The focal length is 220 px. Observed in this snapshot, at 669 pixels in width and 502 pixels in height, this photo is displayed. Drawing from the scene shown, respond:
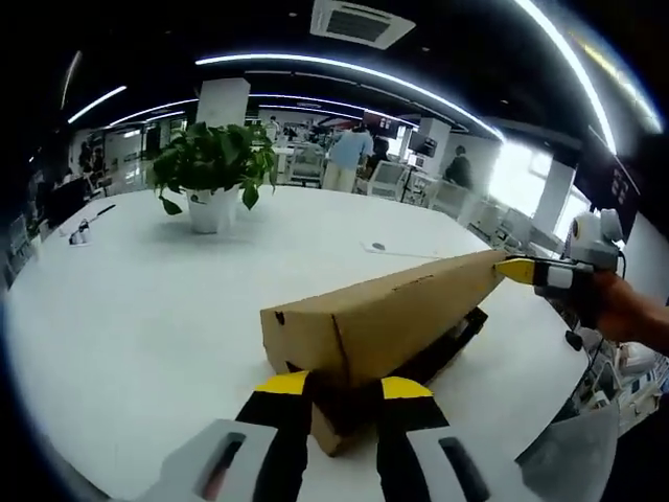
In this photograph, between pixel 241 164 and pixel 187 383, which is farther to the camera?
pixel 241 164

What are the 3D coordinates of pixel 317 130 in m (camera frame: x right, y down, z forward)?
(-0.744, -3.872, 5.079)

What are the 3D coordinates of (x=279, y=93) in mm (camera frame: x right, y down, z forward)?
(-1728, -4755, 4241)

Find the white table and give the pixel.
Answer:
(145,314)

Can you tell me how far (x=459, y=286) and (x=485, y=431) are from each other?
25.4 centimetres

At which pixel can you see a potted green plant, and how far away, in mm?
[214,173], 380 mm

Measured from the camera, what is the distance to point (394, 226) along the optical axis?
0.798 metres

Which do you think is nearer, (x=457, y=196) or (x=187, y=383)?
(x=187, y=383)

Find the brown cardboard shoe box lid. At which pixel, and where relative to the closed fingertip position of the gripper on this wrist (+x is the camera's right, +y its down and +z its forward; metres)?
(397, 314), offset (0.031, -0.028, -0.011)

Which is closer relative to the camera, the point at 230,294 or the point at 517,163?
the point at 230,294

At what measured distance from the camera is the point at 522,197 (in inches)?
126.50

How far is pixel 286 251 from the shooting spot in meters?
0.501

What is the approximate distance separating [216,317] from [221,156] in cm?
32.4

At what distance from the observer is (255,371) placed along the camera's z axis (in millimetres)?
248

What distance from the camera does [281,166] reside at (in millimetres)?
3066

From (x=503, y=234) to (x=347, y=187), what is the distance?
3042 millimetres

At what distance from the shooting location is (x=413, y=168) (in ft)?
10.453

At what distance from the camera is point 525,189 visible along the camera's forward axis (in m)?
3.122

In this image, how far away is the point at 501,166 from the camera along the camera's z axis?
11.641ft

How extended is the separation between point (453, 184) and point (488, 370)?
2.551 metres
